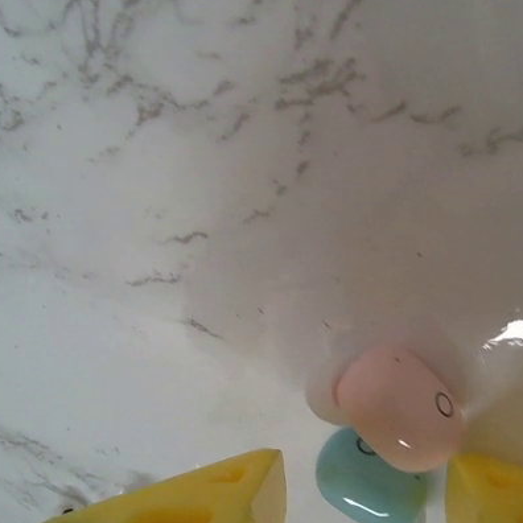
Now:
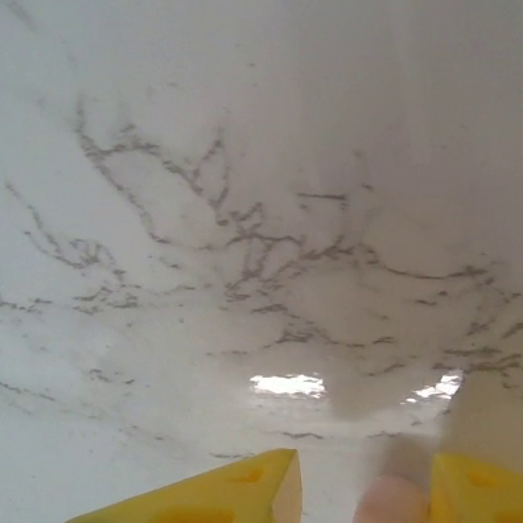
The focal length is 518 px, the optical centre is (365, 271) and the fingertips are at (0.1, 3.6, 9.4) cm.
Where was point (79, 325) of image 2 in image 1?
out of view
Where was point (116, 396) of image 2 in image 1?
[41, 236]
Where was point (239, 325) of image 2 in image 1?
[103, 114]
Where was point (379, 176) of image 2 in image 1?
out of view
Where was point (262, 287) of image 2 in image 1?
[106, 59]
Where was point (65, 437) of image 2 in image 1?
[22, 295]
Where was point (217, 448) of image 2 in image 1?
[133, 273]
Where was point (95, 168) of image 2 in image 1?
out of view
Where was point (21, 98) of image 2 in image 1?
out of view
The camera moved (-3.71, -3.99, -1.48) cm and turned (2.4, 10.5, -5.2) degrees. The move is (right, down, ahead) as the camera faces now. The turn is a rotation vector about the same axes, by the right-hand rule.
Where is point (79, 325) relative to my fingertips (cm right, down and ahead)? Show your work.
Match in image 1: out of view, so can't triangulate
Depth: about 11.2 cm
Right of the camera = (x - centre x) * depth / focal length = (79 - 365) * 11.2 / 518 = -6.2 cm
Down from the camera = (y - centre y) * depth / focal length = (325 - 271) * 11.2 / 518 = 1.2 cm
From the fingertips = (right, down, depth) - fingertips = (-6.2, 1.2, 11.2) - (0.1, 3.6, 9.4) = (-6.3, -2.4, 1.8) cm
Would closing now pinch that exact spot? no
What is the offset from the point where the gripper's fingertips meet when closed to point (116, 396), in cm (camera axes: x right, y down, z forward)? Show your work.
Match in image 1: (41, 236)
Lens distortion: small
Corrected for the turn = (41, 236) rotated by (-2.4, -10.5, 5.2) degrees = (-104, 216)
Shift in x = -104 - 116 = -220 px
Pixels from centre = -104 - 365 = -469 px
Depth = (focal length * move right - pixels from centre * move ahead) / shift = (518 * (-3.71) - (-469) * (-1.48)) / (-220) = (-1921.78 - 694.12) / (-220) = -2615.9 / (-220) = 11.9 cm
Right of the camera = (x - centre x) * depth / focal length = (116 - 365) * 11.9 / 518 = -5.7 cm
Down from the camera = (y - centre y) * depth / focal length = (396 - 271) * 11.9 / 518 = 2.9 cm
From the fingertips = (right, down, depth) - fingertips = (-5.7, 2.9, 11.9) - (0.1, 3.6, 9.4) = (-5.8, -0.7, 2.5) cm
Would closing now pinch that exact spot? no
